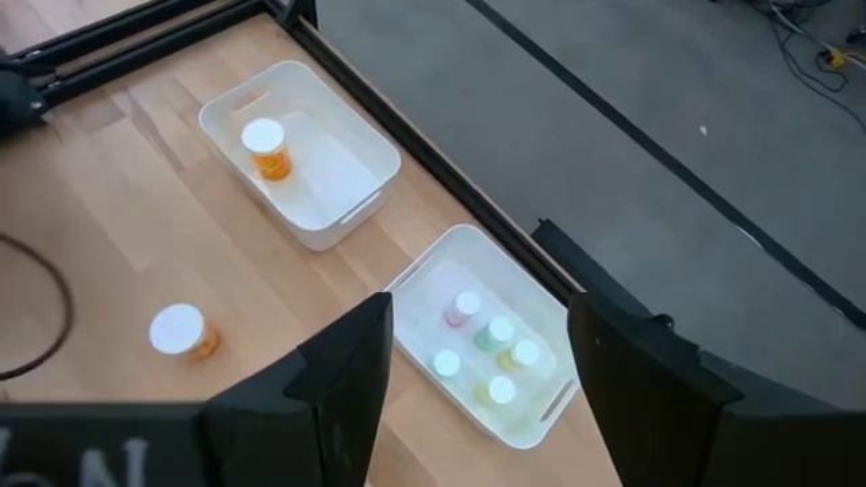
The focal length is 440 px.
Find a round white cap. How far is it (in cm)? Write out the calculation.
Pixel: (263, 135)
Opposite edges: (241, 136), (283, 136)
Size in pixels = 283 - 241 = 42 px
Physical size ≈ 4.5 cm
Depth = focal length × physical size / size in pixels = 440 × 4.5 / 42 = 47.1 cm
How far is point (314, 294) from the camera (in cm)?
48.9
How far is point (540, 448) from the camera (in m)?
0.466
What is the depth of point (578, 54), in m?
1.970
